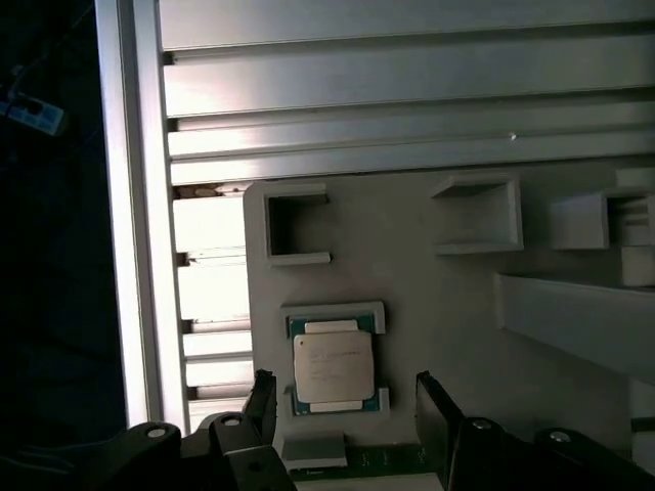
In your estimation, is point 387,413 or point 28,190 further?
point 28,190

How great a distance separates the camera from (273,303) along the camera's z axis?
0.234 m

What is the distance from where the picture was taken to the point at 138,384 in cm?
23.8

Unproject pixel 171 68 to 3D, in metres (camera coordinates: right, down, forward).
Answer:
(-0.091, -0.110, 0.238)

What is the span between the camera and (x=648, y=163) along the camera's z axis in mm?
241

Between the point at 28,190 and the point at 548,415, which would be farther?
the point at 28,190

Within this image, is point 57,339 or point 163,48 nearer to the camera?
point 163,48

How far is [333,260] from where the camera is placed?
0.234 m

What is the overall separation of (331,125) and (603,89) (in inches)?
6.38

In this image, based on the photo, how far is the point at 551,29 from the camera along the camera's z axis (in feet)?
0.780

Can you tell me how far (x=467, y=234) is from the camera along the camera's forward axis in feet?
0.764

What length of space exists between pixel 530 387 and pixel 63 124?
123.1cm

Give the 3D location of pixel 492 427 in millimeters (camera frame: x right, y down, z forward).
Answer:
(44, 46, 106)

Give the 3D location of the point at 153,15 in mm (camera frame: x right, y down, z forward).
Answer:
(-102, -141, 238)

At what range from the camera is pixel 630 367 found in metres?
0.135

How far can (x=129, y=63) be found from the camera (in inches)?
9.40

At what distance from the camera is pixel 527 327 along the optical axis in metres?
0.203

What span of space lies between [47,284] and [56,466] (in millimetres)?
494

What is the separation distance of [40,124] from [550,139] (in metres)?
1.235

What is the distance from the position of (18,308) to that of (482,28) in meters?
1.258

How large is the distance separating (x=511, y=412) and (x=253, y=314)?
161mm
